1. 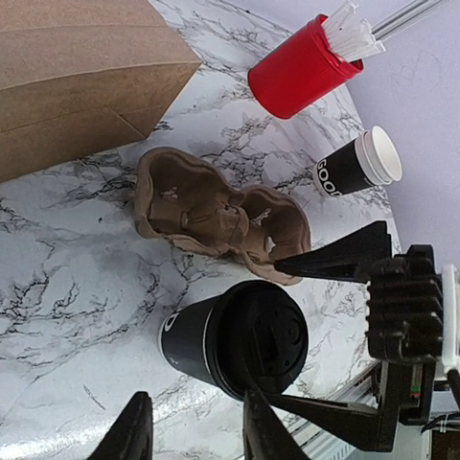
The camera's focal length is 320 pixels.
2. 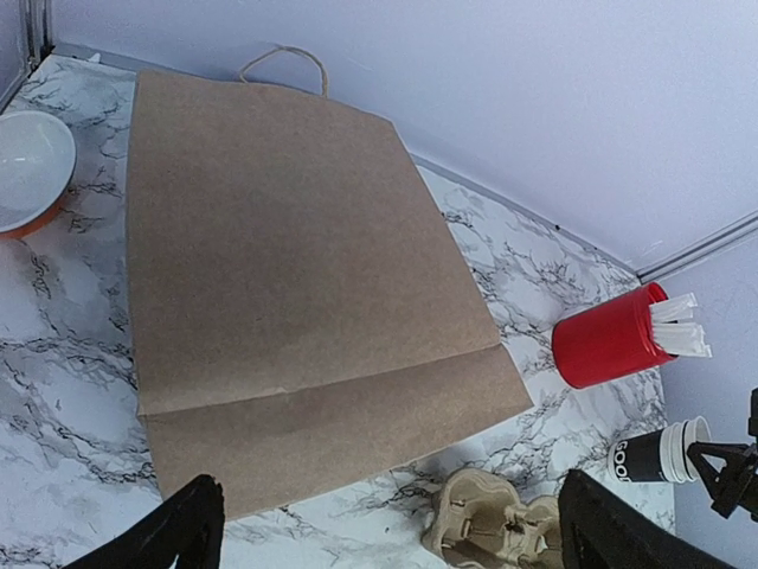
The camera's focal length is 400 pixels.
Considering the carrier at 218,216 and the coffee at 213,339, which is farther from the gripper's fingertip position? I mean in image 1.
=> the carrier
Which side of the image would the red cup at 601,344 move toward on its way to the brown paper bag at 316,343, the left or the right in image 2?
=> left
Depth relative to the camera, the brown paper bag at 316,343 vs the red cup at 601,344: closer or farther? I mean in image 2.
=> closer
